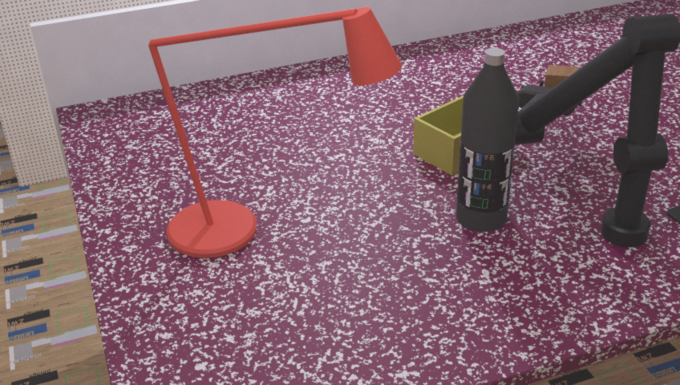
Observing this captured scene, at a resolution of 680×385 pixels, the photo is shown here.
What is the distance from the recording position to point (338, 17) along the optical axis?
1.135 m

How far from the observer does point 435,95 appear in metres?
1.840

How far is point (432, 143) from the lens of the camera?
158.3 centimetres

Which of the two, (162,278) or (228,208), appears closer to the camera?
(162,278)

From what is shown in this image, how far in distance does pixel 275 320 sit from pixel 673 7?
151.9 cm

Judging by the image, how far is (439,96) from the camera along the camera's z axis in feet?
6.024

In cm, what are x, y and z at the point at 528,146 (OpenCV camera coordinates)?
(36.9, -9.1, 165.4)

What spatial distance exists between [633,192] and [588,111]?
461 millimetres

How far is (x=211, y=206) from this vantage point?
4.859 feet

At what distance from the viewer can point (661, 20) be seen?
48.18 inches

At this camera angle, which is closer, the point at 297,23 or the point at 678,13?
the point at 297,23

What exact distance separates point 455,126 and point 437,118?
6.4 centimetres

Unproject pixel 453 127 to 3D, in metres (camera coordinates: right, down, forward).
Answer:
(0.226, -0.130, 1.681)

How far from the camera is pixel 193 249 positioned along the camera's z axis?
138.2 centimetres

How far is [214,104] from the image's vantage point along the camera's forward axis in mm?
1833

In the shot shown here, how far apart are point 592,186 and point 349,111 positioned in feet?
1.755

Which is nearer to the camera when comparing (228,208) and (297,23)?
(297,23)

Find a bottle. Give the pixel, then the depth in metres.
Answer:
(487, 146), 1.335 metres
